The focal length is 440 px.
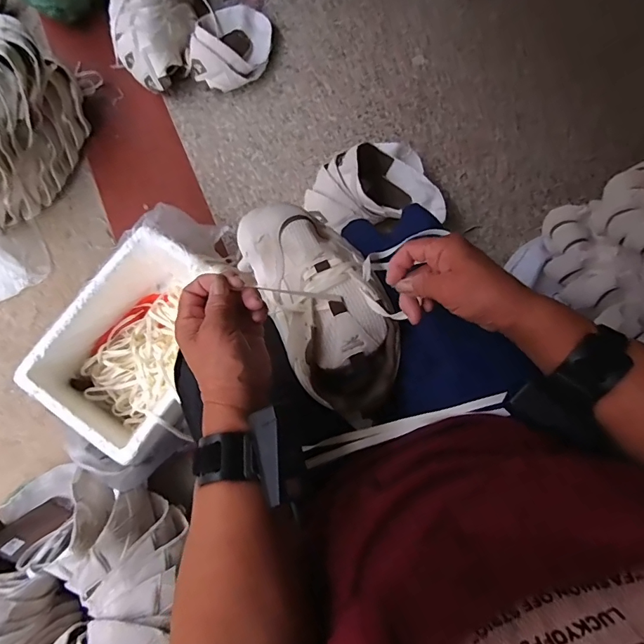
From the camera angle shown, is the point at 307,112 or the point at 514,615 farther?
the point at 307,112

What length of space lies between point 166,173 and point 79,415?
514 mm

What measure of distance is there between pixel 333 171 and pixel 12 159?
0.645 meters

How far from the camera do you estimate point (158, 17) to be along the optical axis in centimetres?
96.7

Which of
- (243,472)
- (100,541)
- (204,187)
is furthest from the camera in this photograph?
(204,187)

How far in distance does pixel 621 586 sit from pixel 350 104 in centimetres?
106.8

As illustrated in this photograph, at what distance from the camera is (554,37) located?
1090 millimetres

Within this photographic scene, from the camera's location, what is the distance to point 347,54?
3.597 ft

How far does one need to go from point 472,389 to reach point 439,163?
745mm

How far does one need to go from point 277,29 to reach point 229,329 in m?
1.065

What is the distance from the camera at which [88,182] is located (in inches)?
39.52

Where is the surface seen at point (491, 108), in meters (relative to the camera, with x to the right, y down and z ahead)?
(0.409, -0.519, 1.044)

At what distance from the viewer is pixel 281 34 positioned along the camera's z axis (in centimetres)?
110.5

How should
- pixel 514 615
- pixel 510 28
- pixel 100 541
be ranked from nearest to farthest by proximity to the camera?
pixel 514 615 → pixel 100 541 → pixel 510 28

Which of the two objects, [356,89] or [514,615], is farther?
[356,89]

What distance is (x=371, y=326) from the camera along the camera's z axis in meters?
0.455

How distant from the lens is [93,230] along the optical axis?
98.4cm

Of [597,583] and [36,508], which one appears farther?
[36,508]

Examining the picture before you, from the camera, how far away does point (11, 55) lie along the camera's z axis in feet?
2.715

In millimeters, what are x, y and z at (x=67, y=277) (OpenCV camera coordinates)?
(-567, -103, 974)

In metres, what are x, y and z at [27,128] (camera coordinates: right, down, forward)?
(-0.593, -0.391, 0.873)

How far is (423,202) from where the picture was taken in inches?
35.29

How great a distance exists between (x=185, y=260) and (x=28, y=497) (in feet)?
1.659
